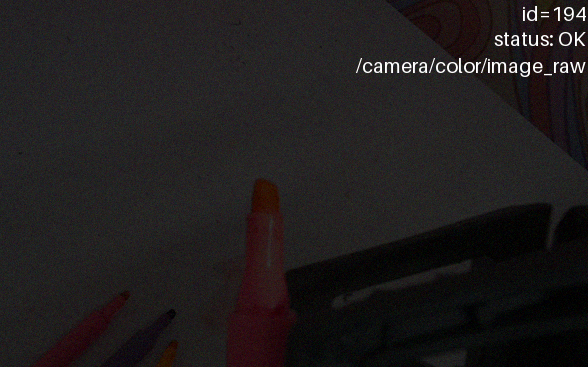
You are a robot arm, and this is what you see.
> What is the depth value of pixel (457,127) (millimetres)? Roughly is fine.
About 546 mm.
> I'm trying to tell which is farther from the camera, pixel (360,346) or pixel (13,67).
Pixel (13,67).
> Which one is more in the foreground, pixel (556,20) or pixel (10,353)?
Pixel (10,353).
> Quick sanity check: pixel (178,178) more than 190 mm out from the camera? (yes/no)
Yes.
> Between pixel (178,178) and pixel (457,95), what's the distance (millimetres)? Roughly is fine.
About 388 mm.
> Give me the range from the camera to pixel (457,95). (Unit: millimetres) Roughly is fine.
About 595 mm.
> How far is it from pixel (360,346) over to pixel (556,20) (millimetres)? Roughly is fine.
About 659 mm.
